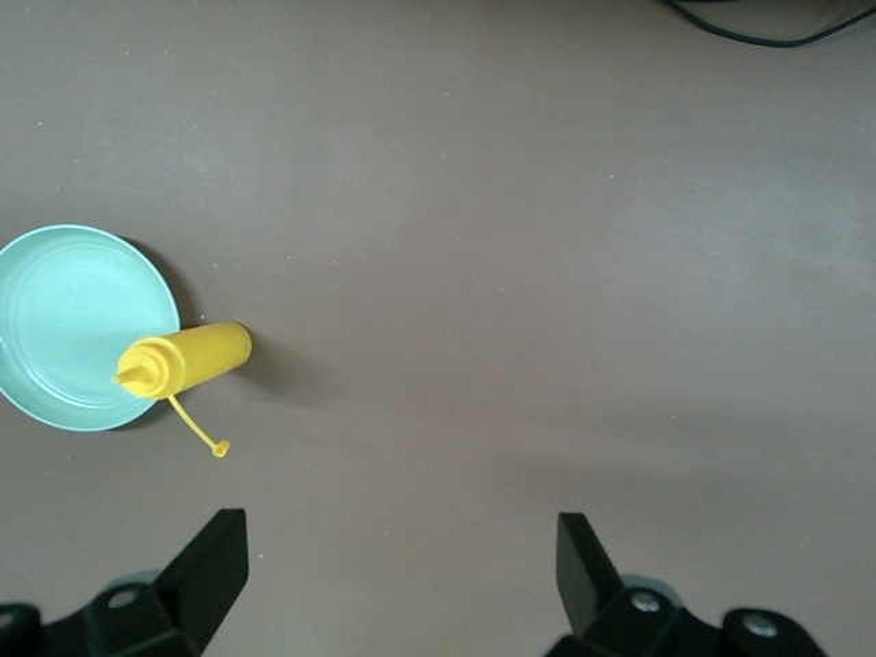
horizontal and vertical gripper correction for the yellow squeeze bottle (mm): left: 183, up: 12
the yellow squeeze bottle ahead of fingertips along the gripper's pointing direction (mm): 207
